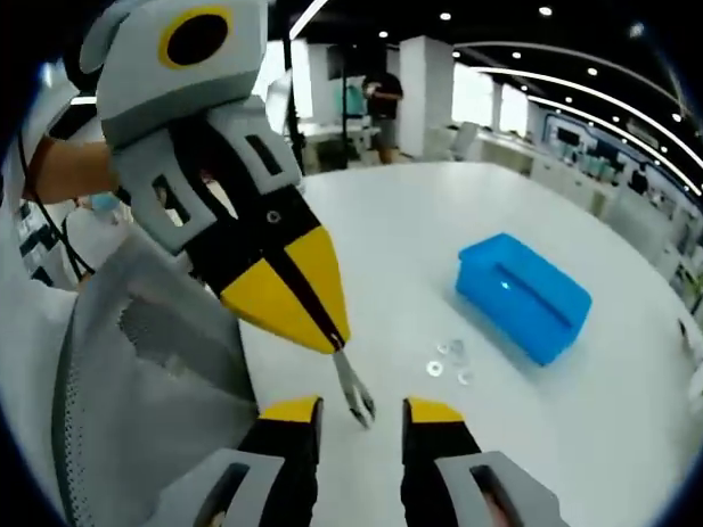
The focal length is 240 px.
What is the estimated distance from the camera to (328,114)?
129.39 inches

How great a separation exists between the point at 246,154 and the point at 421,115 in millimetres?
3642

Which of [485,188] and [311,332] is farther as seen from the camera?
[485,188]

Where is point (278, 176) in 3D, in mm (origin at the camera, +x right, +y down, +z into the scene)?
(-30, -36, 92)

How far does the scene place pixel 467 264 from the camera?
0.256 meters

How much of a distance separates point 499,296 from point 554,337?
0.079m

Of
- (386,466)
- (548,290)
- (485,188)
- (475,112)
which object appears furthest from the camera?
(475,112)

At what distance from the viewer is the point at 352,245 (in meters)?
0.379

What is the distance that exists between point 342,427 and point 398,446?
0.049 meters

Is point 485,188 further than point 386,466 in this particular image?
Yes

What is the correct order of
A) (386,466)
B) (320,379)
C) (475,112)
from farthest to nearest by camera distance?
(475,112), (320,379), (386,466)

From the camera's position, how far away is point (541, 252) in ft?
1.181

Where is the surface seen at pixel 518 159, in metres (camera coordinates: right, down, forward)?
(2.215, -1.447, 2.448)

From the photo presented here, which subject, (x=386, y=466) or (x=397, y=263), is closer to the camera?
(x=386, y=466)

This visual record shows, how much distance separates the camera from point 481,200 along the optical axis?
54.2 centimetres

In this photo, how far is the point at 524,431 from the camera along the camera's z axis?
0.135 m

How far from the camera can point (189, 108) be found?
0.222 feet

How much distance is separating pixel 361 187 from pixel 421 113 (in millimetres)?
3148

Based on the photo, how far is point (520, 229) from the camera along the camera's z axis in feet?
1.401

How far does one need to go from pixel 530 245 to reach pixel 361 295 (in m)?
0.357

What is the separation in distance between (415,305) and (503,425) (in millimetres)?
167

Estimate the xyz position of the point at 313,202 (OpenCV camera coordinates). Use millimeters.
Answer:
(-85, -139, 529)

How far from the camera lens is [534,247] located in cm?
37.0
